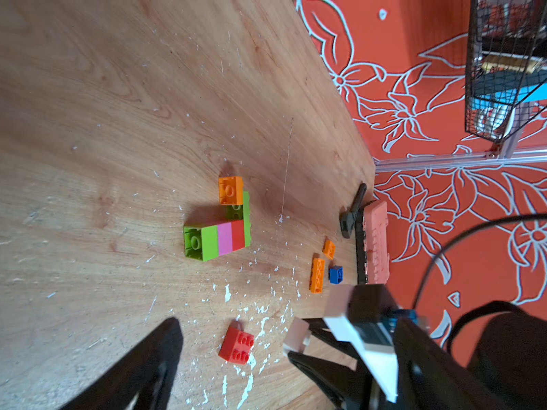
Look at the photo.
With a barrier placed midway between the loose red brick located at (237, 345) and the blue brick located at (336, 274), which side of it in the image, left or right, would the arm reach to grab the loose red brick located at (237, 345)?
left
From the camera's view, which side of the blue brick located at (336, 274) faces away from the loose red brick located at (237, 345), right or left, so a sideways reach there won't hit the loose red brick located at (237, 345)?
right
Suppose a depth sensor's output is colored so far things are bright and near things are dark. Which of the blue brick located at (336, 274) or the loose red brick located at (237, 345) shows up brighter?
the blue brick
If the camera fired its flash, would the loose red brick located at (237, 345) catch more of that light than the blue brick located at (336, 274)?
yes
